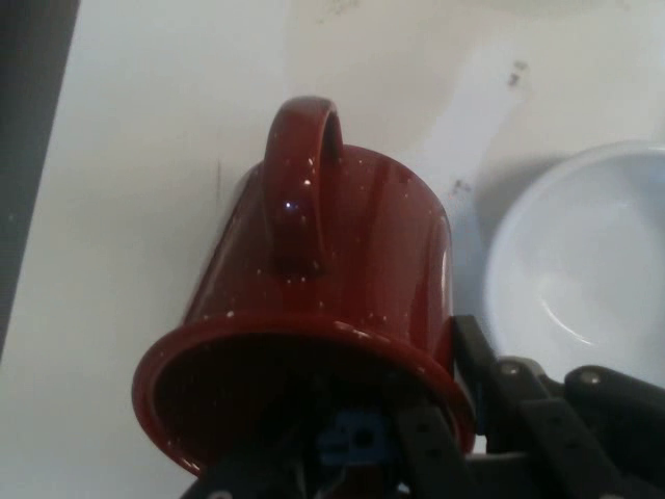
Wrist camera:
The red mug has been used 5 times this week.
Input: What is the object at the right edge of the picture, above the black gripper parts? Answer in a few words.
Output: A white bowl
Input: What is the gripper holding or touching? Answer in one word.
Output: Mug
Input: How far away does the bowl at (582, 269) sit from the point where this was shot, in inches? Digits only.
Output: 14.3
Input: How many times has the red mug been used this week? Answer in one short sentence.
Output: The red mug has been used 5 times this week.
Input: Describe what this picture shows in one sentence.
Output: A dark red mug lies on its side on a pale, marked surface with black gripper parts at its rim and a white bowl to the right.
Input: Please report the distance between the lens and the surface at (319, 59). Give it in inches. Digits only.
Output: 15.2
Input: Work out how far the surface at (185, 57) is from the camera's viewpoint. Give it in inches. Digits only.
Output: 15.7
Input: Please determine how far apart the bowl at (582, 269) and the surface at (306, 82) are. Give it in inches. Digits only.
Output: 7.8
